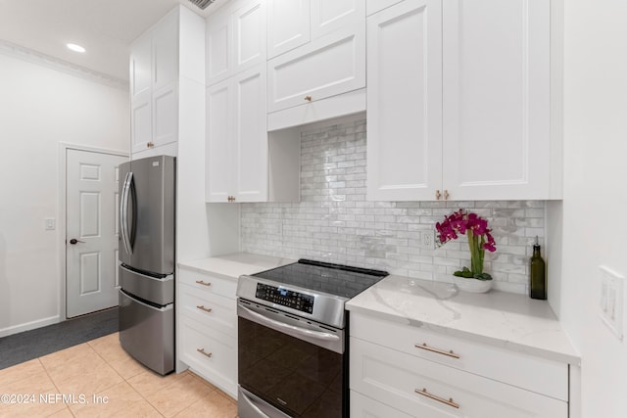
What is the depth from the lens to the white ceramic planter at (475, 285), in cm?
143.3
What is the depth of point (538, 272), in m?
1.321
